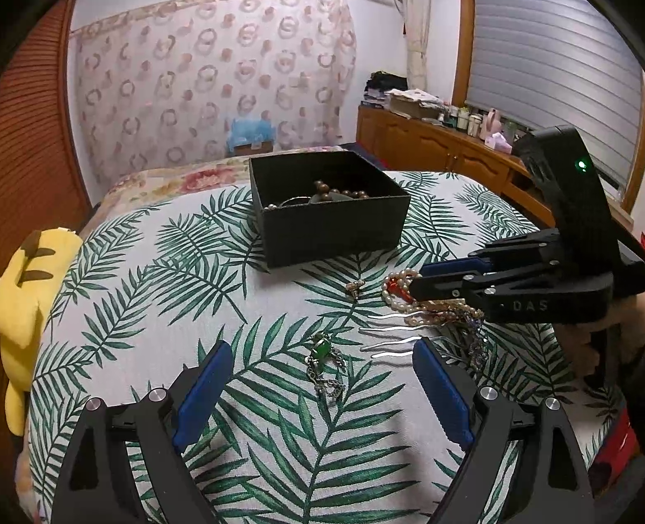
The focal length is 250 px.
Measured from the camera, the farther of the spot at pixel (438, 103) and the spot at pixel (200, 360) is the spot at pixel (438, 103).
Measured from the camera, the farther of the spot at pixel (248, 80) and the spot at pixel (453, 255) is the spot at pixel (248, 80).
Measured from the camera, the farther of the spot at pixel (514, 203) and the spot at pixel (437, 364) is the spot at pixel (514, 203).
